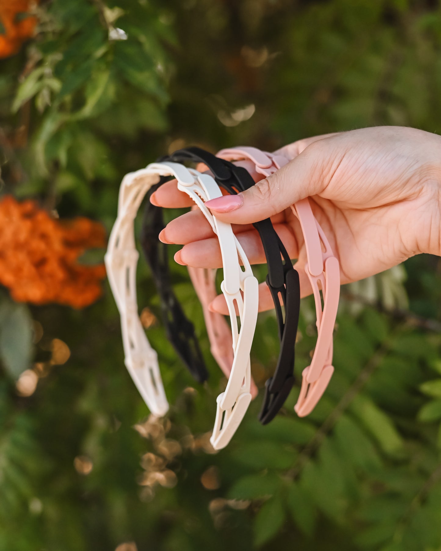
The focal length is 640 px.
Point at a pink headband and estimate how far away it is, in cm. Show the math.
Position in the image: (316, 276)
Opposite edges: (276, 155), (318, 400)
Span in the image = √((318 - 276)² + (400 - 155)²) = 249 px
Physical span ≈ 12.4 cm
Depth = focal length · physical span / span in the image = 640 · 12.4 / 249 = 31.9 cm
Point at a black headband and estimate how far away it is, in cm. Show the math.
Position in the image: (274, 277)
Opposite edges: (212, 153), (287, 396)
Span in the image = √((287 - 212)² + (396 - 153)²) = 254 px
Physical span ≈ 12.2 cm
Depth = focal length · physical span / span in the image = 640 · 12.2 / 254 = 30.7 cm
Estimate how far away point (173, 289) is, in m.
0.44
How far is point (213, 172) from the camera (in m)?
0.32
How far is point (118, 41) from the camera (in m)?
0.38
